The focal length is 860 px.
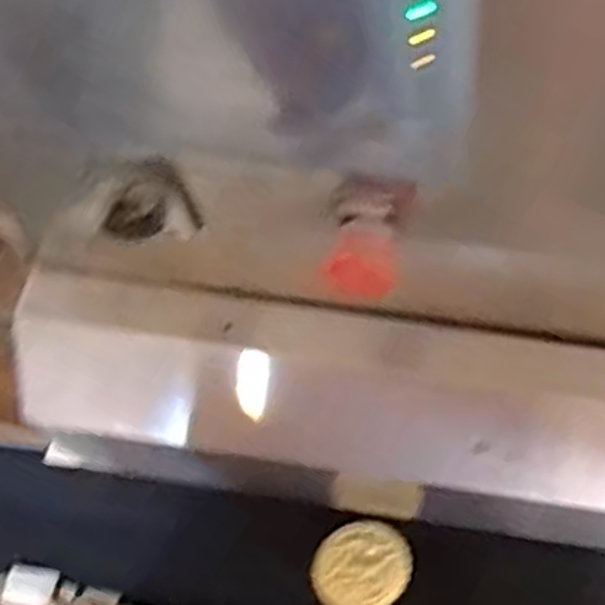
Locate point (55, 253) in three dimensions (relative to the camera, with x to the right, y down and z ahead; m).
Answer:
(-0.147, -0.027, 0.577)

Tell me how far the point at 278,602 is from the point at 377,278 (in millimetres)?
495

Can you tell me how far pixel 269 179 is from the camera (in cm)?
48.3

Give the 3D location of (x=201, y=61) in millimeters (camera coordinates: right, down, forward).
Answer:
(-46, -116, 453)

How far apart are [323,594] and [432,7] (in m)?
0.473

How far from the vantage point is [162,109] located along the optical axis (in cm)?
47.5

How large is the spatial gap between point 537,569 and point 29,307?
1.690 ft

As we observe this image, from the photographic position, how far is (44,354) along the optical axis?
1.915ft

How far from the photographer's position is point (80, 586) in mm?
708

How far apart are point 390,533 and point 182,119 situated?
357mm

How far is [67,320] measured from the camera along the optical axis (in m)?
0.584

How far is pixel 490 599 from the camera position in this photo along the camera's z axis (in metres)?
0.794

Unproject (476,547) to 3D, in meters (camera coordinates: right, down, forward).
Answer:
(0.169, 0.239, 0.808)

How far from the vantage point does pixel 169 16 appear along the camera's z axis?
1.404 ft

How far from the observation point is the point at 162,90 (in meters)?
0.465

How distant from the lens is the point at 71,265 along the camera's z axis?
1.861 feet
